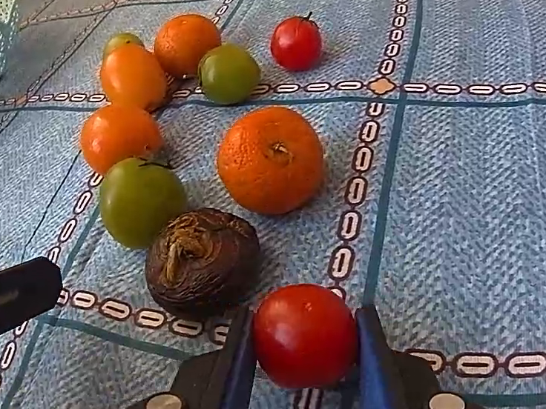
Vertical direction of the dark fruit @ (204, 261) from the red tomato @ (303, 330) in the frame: up
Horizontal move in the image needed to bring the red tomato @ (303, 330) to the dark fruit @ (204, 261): left.
